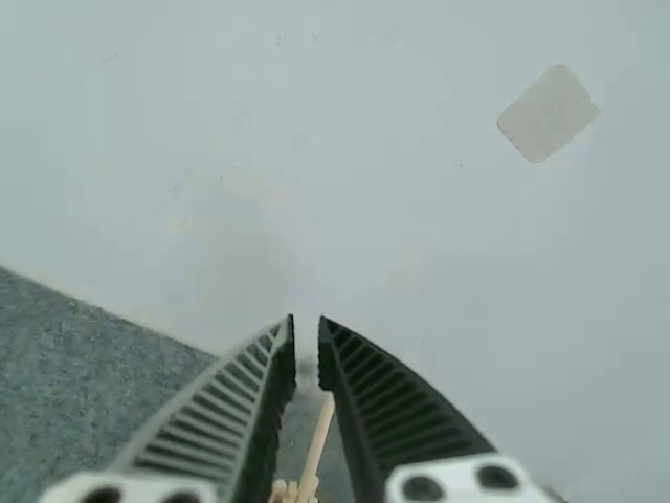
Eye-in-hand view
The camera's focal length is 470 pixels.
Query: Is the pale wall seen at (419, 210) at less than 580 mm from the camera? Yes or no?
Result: Yes.
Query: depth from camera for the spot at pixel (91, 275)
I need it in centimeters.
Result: 41.2
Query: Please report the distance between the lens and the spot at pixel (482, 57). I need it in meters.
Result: 0.325
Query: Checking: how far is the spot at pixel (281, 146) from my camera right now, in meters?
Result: 0.353
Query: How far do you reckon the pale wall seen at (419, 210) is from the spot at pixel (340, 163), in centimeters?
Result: 8.0
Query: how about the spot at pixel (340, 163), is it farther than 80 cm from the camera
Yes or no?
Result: No.
